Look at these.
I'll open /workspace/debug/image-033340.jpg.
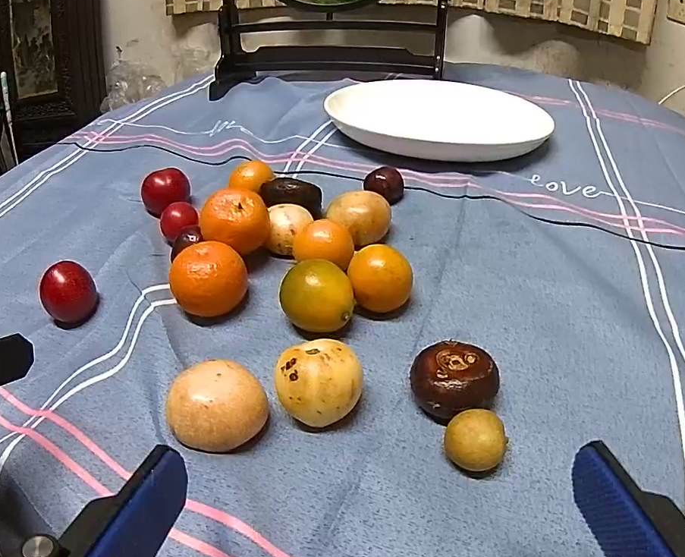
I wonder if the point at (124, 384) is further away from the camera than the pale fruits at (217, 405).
Yes.
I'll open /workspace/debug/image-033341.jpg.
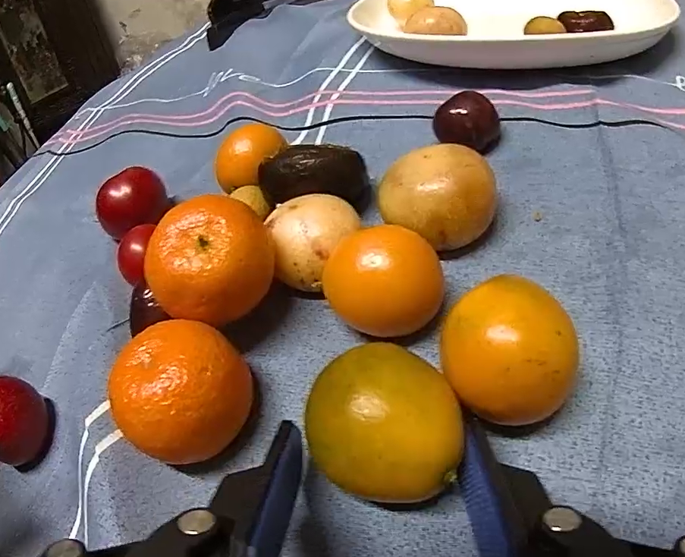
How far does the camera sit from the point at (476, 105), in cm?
~19.9 cm.
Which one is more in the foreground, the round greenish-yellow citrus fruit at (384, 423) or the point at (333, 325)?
The round greenish-yellow citrus fruit at (384, 423).
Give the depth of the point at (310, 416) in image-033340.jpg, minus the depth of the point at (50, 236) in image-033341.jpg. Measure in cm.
-9.9 cm.
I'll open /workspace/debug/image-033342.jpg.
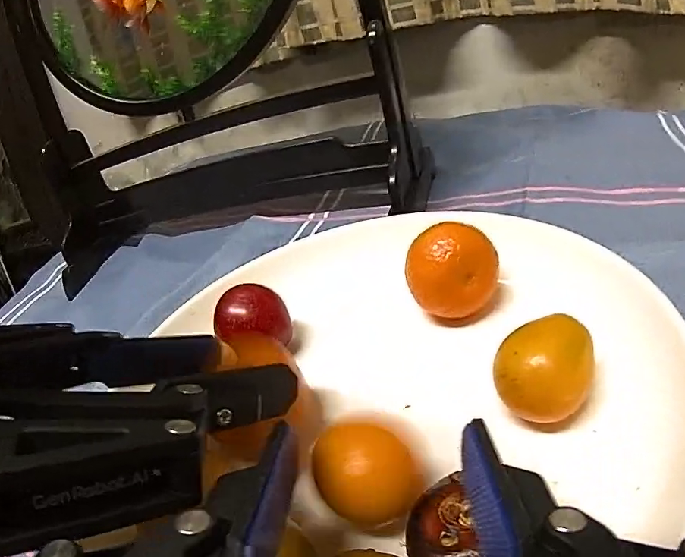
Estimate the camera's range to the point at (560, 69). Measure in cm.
~77.5 cm.
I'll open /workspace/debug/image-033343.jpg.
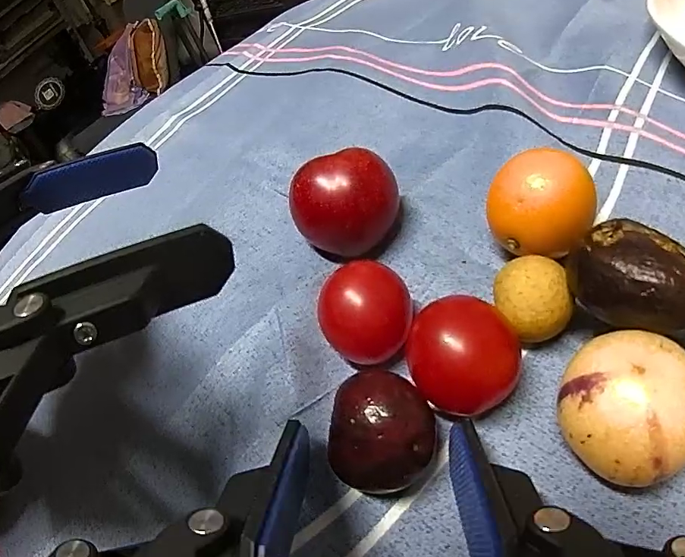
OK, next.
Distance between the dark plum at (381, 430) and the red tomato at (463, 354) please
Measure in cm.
~2.8 cm.
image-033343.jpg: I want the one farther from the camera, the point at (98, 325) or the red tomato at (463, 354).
The red tomato at (463, 354).
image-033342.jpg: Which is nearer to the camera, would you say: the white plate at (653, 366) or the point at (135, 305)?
The white plate at (653, 366).
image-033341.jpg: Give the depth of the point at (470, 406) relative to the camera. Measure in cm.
~11.0 cm.
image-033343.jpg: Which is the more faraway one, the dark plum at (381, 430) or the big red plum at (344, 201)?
The big red plum.
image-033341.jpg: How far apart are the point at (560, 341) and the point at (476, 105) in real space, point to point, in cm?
~13.7 cm.
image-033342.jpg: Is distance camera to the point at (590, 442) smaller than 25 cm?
Yes.
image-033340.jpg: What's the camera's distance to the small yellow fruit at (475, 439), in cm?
~17.2 cm.
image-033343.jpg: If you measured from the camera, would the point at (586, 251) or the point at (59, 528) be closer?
The point at (586, 251).
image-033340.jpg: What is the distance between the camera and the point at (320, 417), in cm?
~19.2 cm.
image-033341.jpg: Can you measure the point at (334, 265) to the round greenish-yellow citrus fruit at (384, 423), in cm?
~6.1 cm.
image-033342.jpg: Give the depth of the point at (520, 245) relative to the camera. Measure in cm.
~22.2 cm.
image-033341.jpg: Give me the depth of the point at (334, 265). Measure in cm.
~14.6 cm.
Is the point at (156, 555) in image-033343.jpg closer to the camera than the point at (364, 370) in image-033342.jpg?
Yes.
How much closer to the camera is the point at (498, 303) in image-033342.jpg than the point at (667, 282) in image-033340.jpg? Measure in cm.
5.7 cm.
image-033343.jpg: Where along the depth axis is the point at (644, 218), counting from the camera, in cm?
~14.8 cm.
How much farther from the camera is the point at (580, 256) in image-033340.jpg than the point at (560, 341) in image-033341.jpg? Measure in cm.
20.0 cm.
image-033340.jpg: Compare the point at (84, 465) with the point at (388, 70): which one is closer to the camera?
The point at (84, 465).
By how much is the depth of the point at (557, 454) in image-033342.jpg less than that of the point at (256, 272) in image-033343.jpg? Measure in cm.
4.8 cm.
